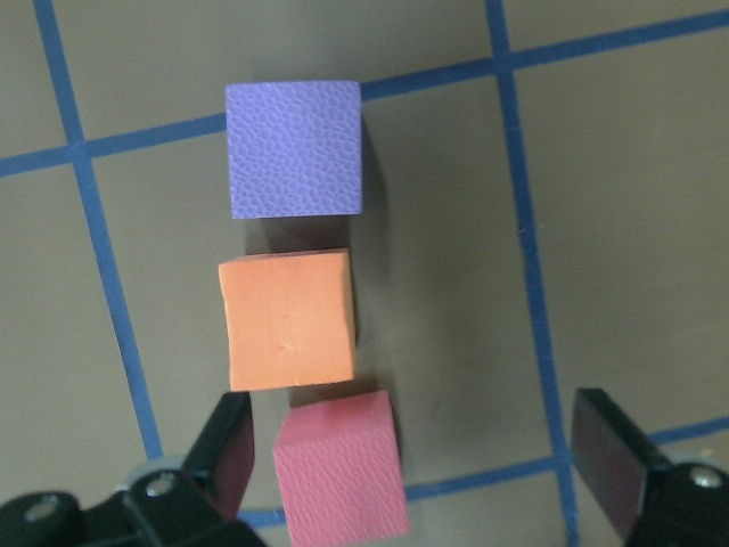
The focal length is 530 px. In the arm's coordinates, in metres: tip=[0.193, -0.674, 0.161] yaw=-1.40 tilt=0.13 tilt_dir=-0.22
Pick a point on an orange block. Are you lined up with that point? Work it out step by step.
Orange block: pixel (289, 318)
Spot straight below the gripper: (386, 316)
Error right in the picture ≈ -0.048 m
Error up in the picture ≈ 0.010 m
Picture right, in the arm's axes = (cos(yaw), sin(yaw)) = (cos(-1.40), sin(-1.40)) = (0.170, -0.985)
Picture up, in the arm's axes = (-sin(yaw), cos(yaw)) = (0.985, 0.170)
Move = error right × picture right + error up × picture up = -0.048 × (0.170, -0.985) + 0.010 × (0.985, 0.170) = (0.002, 0.049) m
Target = tip + move = (0.193, -0.674) + (0.002, 0.049) = (0.195, -0.625) m
Distance to move = √(0.002² + 0.049²) = 0.049 m
Lined up (within 0.02 m)? 0.049 ≥ 0.02, so no
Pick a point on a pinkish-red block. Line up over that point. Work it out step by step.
Pinkish-red block: pixel (335, 450)
Spot straight below the gripper: (386, 316)
Error right in the picture ≈ -0.028 m
Error up in the picture ≈ -0.057 m
Picture right, in the arm's axes = (cos(yaw), sin(yaw)) = (cos(-1.40), sin(-1.40)) = (0.170, -0.985)
Picture up, in the arm's axes = (-sin(yaw), cos(yaw)) = (0.985, 0.170)
Move = error right × picture right + error up × picture up = -0.028 × (0.170, -0.985) + (-0.057) × (0.985, 0.170) = (-0.061, 0.018) m
Target = tip + move = (0.193, -0.674) + (-0.061, 0.018) = (0.132, -0.656) m
Distance to move = √((-0.061)² + 0.018²) = 0.064 m
Lined up already (within 0.02 m)? 0.064 ≥ 0.02, so no
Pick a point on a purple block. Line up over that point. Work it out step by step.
Purple block: pixel (294, 131)
Spot straight below the gripper: (386, 316)
Error right in the picture ≈ -0.043 m
Error up in the picture ≈ 0.095 m
Picture right, in the arm's axes = (cos(yaw), sin(yaw)) = (cos(-1.40), sin(-1.40)) = (0.170, -0.985)
Picture up, in the arm's axes = (-sin(yaw), cos(yaw)) = (0.985, 0.170)
Move = error right × picture right + error up × picture up = -0.043 × (0.170, -0.985) + 0.095 × (0.985, 0.170) = (0.086, 0.059) m
Target = tip + move = (0.193, -0.674) + (0.086, 0.059) = (0.279, -0.615) m
Distance to move = √(0.086² + 0.059²) = 0.104 m
Lined up already (within 0.02 m)? 0.104 ≥ 0.02, so no
